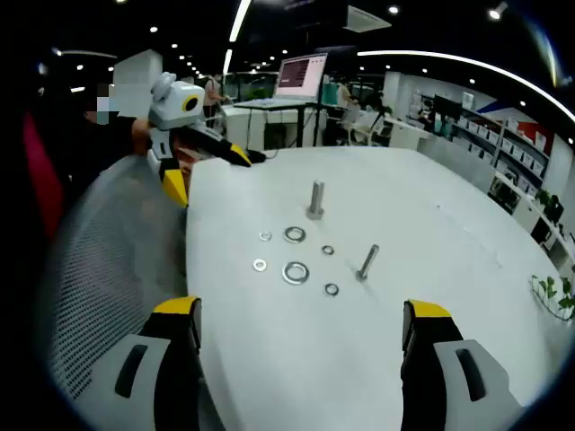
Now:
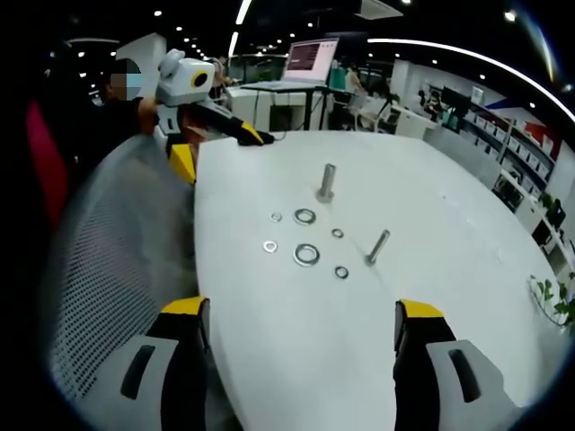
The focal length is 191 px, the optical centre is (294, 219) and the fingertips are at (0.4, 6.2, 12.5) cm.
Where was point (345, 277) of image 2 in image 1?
[335, 294]
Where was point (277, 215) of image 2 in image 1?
[267, 234]
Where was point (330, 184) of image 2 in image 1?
[319, 201]
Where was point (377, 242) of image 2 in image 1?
[367, 258]
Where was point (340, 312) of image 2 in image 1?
[331, 329]
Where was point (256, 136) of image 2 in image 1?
[244, 157]
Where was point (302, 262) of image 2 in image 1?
[291, 280]
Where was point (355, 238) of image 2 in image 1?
[346, 254]
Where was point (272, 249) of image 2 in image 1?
[262, 267]
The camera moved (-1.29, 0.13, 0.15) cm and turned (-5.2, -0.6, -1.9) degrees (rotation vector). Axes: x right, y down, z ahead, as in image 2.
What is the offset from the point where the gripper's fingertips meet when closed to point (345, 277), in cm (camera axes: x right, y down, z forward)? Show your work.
In image 1: (335, 294)
Lens distortion: small
Without the rotation = (335, 294) rotated by (5.2, 0.6, 1.9) degrees = (334, 276)
Disparity in x = 334 - 345 = -11 px
Pixels from centre = 334 - 294 = 40 px
Depth = (focal length * move right - pixels from centre * move ahead) / disparity = (191 * (-1.29) - 40 * 0.15) / (-11) = (-246.39 - 6) / (-11) = -252.39 / (-11) = 22.9 cm
Right of the camera ~ 6.5 cm
Down from the camera ~ 7.4 cm
From the fingertips = (right, down, depth) - fingertips = (6.5, 7.4, 22.9) - (0.4, 6.2, 12.5) = (6.1, 1.2, 10.4) cm
Is that point where the fingertips would close? no
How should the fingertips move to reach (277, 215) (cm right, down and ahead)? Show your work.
In image 1: (267, 234)
Lens distortion: small
Without the rotation = (267, 234) rotated by (5.2, 0.6, 1.9) degrees = (269, 216)
Disparity in x = 269 - 277 = -8 px, too small to triangulate
Estimated depth ~ 30.0 cm
Right of the camera = (x - centre x) * depth / focal length = (277 - 294) * 30.0 / 191 = -2.7 cm
Down from the camera = (y - centre y) * depth / focal length = (215 - 219) * 30.0 / 191 = -0.6 cm
From the fingertips = (right, down, depth) - fingertips = (-2.7, -0.6, 30.0) - (0.4, 6.2, 12.5) = (-3.1, -6.8, 17.5) cm
Is that point where the fingertips would close? no
